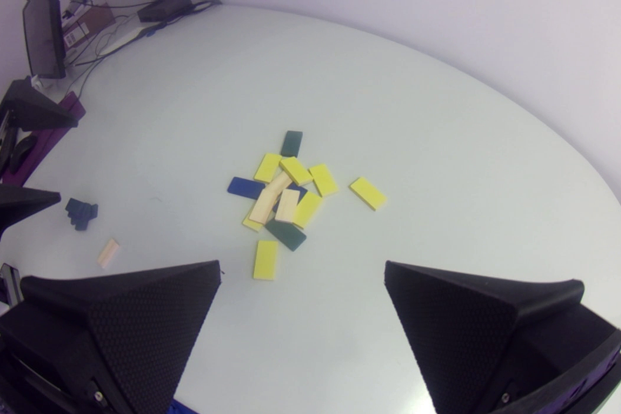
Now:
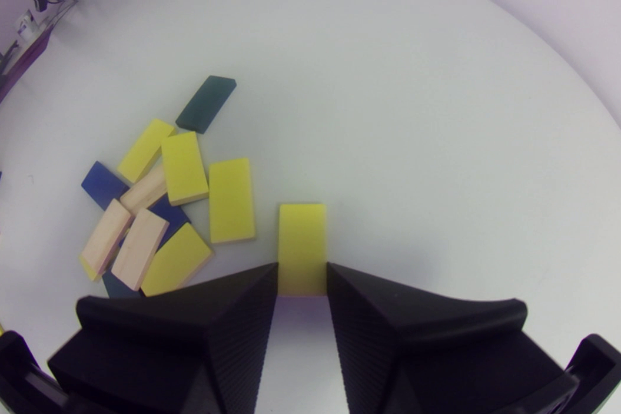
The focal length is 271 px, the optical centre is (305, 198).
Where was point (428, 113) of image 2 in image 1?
[391, 134]
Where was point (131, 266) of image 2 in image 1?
[287, 213]
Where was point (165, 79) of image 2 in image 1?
[258, 133]
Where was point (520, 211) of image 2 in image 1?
[442, 165]
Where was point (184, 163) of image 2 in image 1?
[298, 169]
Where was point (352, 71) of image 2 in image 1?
[353, 122]
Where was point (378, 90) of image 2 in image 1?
[367, 129]
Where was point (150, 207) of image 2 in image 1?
[287, 188]
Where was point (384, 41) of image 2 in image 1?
[363, 103]
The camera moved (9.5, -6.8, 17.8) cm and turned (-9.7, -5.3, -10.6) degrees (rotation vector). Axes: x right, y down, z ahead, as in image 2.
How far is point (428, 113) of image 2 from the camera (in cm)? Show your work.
In image 1: (391, 134)
Lens distortion: too large to triangulate
Depth: about 14.5 cm
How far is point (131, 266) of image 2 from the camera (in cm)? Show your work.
In image 1: (287, 213)
Lens distortion: too large to triangulate
Depth: about 10.9 cm
